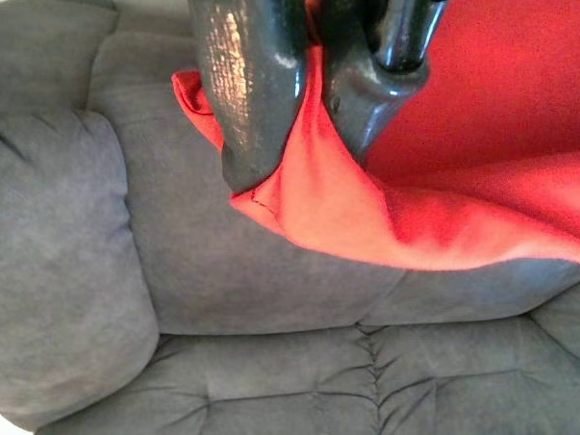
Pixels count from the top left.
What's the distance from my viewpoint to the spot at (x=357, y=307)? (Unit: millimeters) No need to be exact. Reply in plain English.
It's 795 mm away.
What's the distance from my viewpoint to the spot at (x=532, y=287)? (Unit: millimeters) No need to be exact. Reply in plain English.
It's 824 mm away.
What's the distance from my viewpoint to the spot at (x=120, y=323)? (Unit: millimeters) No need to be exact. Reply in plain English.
It's 569 mm away.
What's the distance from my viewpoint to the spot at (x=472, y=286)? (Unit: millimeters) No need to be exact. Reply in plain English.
It's 774 mm away.
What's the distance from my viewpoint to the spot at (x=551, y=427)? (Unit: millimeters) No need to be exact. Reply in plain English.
It's 891 mm away.
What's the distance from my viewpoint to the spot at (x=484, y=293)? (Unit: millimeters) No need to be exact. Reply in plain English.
It's 808 mm away.
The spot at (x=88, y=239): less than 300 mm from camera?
No
